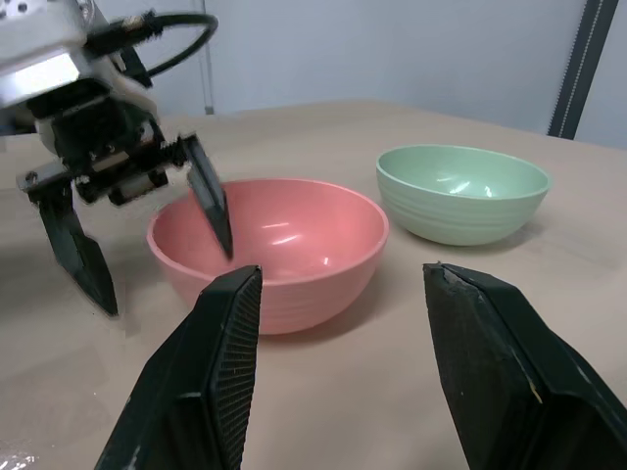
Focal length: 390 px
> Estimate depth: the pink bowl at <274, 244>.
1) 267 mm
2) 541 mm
1) 267 mm
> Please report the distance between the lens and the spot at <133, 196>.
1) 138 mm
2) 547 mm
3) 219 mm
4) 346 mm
3) 219 mm
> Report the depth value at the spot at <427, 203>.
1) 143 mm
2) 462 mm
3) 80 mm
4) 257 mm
4) 257 mm
